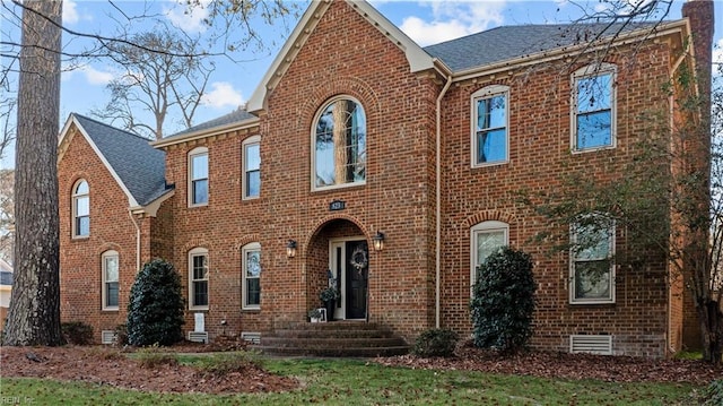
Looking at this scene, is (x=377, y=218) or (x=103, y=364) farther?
(x=377, y=218)

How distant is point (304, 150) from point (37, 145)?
5.65 m

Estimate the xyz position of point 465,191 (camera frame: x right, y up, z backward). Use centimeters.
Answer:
(221, 24, -1259)

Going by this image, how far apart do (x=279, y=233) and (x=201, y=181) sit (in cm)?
441

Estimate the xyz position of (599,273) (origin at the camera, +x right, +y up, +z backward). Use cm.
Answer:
(419, -123, -1047)

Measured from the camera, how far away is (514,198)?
12.0 m

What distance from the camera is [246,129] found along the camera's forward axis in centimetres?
1634

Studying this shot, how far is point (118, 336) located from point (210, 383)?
390 inches

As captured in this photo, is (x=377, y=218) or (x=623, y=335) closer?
(x=623, y=335)

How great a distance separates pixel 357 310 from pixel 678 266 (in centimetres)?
692

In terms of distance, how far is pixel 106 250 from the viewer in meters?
18.3

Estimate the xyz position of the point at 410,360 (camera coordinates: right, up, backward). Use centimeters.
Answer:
(87, -278, -1052)

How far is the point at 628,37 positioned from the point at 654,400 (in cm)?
575

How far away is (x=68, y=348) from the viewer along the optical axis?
11.9 meters

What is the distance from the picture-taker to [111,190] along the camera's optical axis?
59.7 ft

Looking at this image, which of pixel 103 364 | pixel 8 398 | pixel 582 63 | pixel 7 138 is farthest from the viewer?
pixel 7 138

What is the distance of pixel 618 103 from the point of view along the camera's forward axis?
36.8 feet

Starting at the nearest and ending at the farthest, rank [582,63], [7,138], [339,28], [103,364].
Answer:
[103,364] → [582,63] → [339,28] → [7,138]

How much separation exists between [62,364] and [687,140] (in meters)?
10.9

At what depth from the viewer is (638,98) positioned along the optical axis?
11.0 metres

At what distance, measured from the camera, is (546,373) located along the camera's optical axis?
29.0 ft

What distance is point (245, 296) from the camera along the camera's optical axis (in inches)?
633

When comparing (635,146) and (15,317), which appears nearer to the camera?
(635,146)
